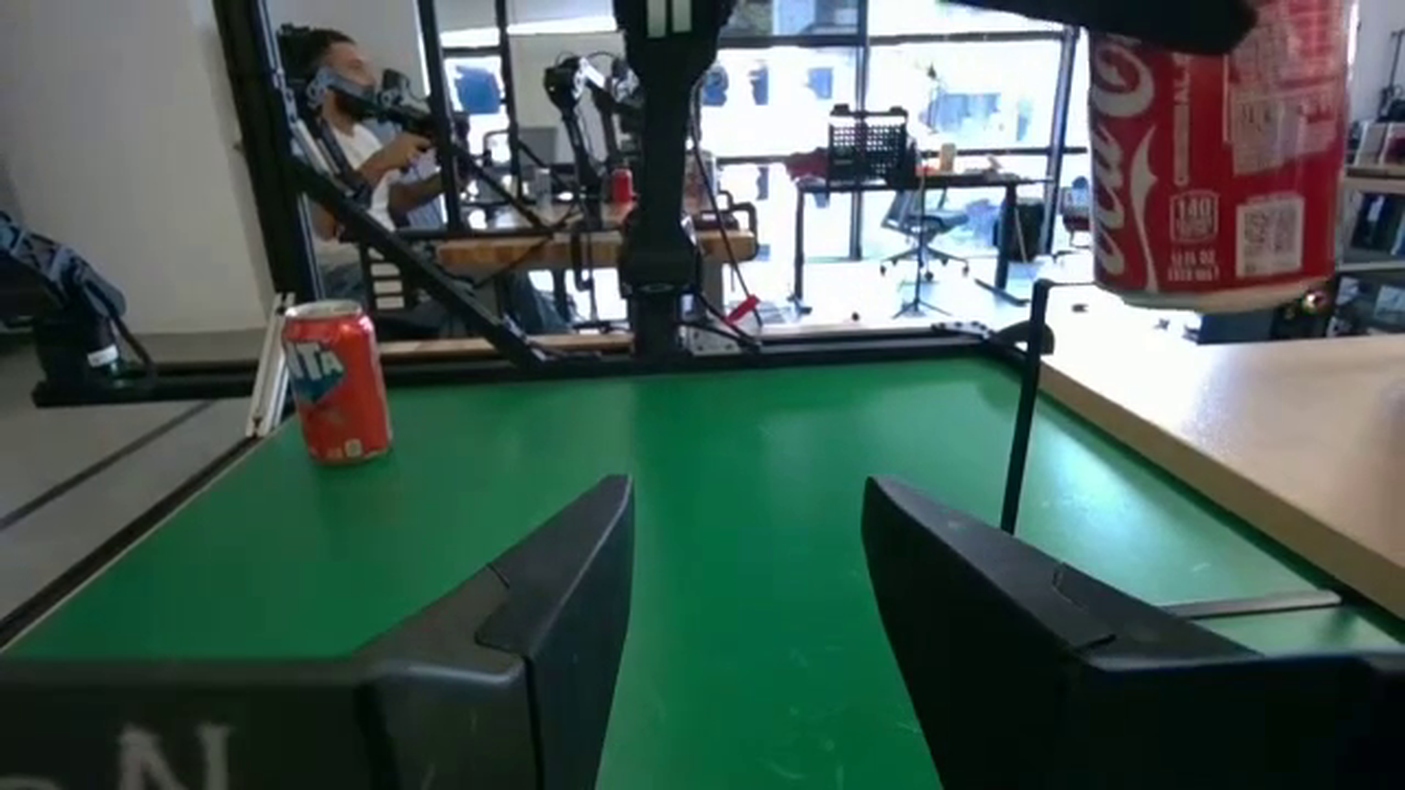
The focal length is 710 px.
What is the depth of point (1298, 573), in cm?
41.1
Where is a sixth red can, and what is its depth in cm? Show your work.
Pixel: (332, 382)
Edges: (322, 302), (352, 462)
Size in the image = sqrt((352 - 322)^2 + (462 - 302)^2) = 163 px
Actual size: about 13.0 cm
Depth = focal length * actual size / size in the image = 710 * 13.0 / 163 = 56.6 cm
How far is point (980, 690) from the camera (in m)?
0.072
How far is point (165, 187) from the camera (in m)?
3.385
